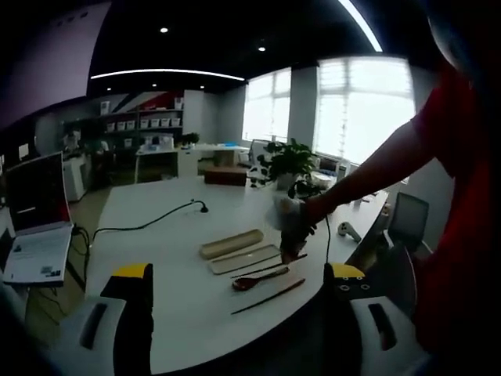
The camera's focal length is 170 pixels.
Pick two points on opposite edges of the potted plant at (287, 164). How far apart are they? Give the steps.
True size ≈ 44.6 cm
Endpoints: (250, 170), (311, 161)
Size in the image = √((311 − 250)² + (170 − 161)²) = 62 px
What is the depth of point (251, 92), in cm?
439.0
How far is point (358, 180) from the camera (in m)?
0.280
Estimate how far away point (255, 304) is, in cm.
33.6
